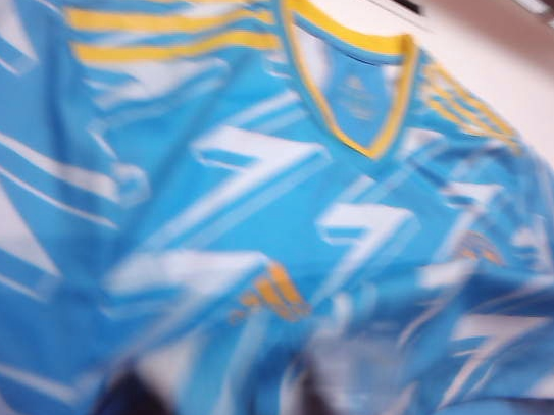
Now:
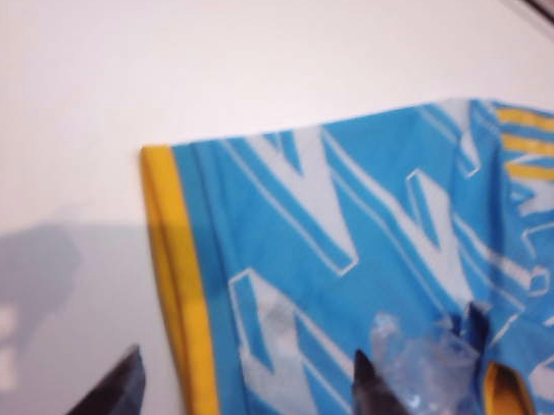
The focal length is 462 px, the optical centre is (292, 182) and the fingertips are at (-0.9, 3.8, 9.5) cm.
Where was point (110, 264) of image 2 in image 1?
out of view
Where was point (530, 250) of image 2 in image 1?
[104, 150]
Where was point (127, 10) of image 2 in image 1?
out of view
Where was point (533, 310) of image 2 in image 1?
[130, 226]
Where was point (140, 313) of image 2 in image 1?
out of view
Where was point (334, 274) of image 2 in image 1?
out of view
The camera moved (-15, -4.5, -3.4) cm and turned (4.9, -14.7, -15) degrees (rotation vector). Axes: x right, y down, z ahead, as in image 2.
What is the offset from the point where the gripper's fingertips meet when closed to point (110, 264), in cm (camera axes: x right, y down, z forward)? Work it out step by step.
Match in image 1: out of view, so can't triangulate
Estimated depth ≈ 17.4 cm
Right of the camera = (x − centre x) × depth / focal length = (110 − 292) × 17.4 / 462 = -6.9 cm
Down from the camera = (y − centre y) × depth / focal length = (264 − 182) × 17.4 / 462 = 3.1 cm
From the fingertips = (right, down, depth) − fingertips = (-6.9, 3.1, 17.4) − (-0.9, 3.8, 9.5) = (-6.0, -0.7, 7.9) cm
Is that point where the fingertips would close? no
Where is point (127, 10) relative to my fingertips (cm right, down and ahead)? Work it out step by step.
Match in image 1: out of view, so can't triangulate
Estimated depth ≈ 20.6 cm
Right of the camera = (x − centre x) × depth / focal length = (127 − 292) × 20.6 / 462 = -7.4 cm
Down from the camera = (y − centre y) × depth / focal length = (10 − 182) × 20.6 / 462 = -7.7 cm
From the fingertips = (right, down, depth) − fingertips = (-7.4, -7.7, 20.6) − (-0.9, 3.8, 9.5) = (-6.5, -11.5, 11.1) cm
Is that point where the fingertips would close? no
